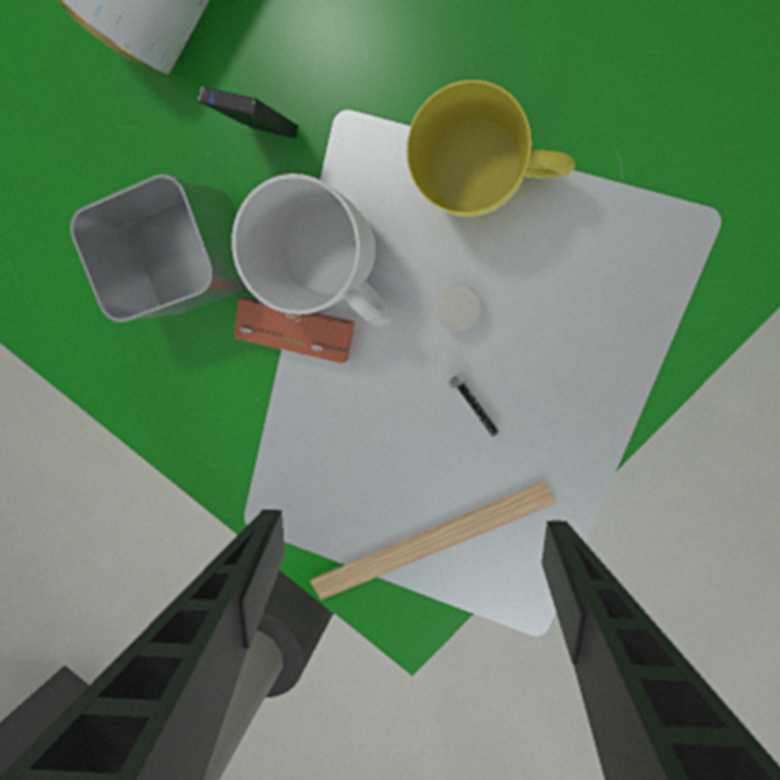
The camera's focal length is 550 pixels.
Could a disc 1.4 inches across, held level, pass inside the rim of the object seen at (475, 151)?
Yes.
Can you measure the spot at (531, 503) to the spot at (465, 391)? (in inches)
4.0 inches.
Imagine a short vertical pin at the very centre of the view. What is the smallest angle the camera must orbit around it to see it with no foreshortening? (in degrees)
72°.
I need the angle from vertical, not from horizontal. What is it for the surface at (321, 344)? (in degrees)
90°.
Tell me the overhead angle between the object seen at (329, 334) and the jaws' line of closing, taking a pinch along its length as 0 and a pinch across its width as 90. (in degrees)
10°.
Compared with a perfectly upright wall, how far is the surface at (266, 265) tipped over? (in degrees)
7°.
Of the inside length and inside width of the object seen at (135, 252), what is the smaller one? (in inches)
3.0 inches.
